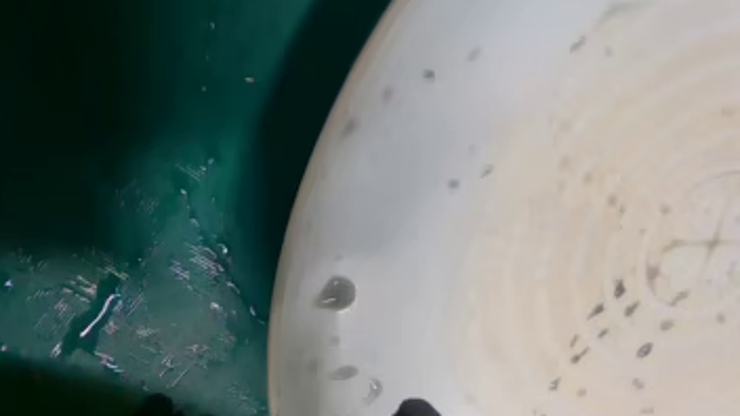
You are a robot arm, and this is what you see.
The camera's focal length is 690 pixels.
Q: what depth is the crowding plates at (621, 230) at
In centimetres, please.
A: 13.4 centimeters
Q: what depth is the point at (129, 72) at
In centimetres, please.
A: 9.4 centimeters
Q: what depth is the point at (347, 414) at
In centimetres, please.
A: 13.0 centimeters
Q: what depth is the point at (234, 179) at
In centimetres, please.
A: 10.6 centimeters
Q: what depth is the point at (74, 206) at
In centimetres, please.
A: 9.9 centimeters
Q: what depth is the point at (219, 284) at
In centimetres, please.
A: 11.3 centimeters
Q: Report the depth value at the point at (663, 127). In centimetres, please.
A: 12.7 centimeters
Q: How far is the point at (169, 364) from me, looking through this camera in centimetres?
A: 11.6 centimeters
